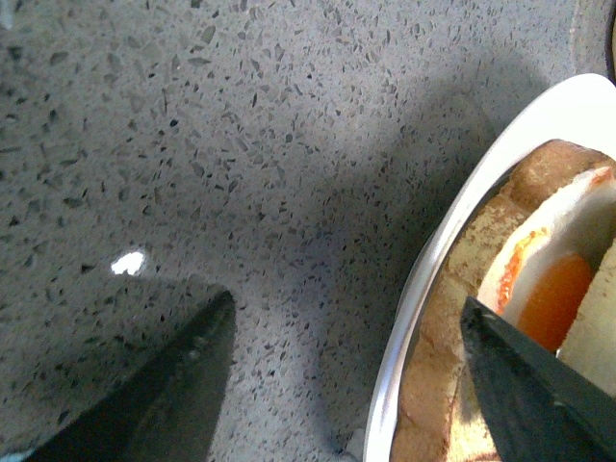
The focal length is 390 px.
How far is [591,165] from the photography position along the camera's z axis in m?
0.124

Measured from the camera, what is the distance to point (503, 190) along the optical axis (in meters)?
0.123

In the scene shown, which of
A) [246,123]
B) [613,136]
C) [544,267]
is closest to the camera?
[246,123]

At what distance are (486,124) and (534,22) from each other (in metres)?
0.052

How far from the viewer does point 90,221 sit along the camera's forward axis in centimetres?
7.4

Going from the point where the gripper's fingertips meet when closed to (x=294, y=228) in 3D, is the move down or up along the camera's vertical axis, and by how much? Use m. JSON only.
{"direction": "up", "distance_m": 0.021}

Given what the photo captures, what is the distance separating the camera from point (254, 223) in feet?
0.321

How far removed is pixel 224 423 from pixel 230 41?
0.319 feet

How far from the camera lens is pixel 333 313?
123mm

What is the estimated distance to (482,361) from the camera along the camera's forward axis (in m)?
0.089

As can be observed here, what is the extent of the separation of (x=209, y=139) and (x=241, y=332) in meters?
0.051

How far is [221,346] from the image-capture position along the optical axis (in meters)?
0.093

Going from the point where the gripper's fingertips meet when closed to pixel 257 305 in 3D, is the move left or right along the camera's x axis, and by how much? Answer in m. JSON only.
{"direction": "left", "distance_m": 0.024}

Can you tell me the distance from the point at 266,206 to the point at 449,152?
80 millimetres

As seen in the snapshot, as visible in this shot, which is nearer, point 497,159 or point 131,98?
point 131,98

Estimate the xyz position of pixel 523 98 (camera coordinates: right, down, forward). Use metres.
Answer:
(0.096, -0.062, 0.170)

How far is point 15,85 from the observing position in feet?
0.204

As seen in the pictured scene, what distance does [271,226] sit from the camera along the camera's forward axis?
0.332 feet

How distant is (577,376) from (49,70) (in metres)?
0.108

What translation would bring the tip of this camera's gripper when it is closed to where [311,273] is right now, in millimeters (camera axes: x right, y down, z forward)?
(-9, -7, 12)

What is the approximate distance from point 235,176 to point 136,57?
31mm

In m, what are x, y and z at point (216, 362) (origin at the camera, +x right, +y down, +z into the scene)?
(-0.021, 0.029, 0.089)

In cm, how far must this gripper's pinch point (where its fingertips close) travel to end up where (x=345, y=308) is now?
2.5

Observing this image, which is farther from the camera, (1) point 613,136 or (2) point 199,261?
(1) point 613,136

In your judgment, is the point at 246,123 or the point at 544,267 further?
the point at 544,267

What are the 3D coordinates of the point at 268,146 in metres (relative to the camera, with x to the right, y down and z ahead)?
(-0.010, -0.022, 0.095)

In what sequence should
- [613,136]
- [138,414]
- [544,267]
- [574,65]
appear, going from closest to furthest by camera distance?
[138,414] < [544,267] < [613,136] < [574,65]
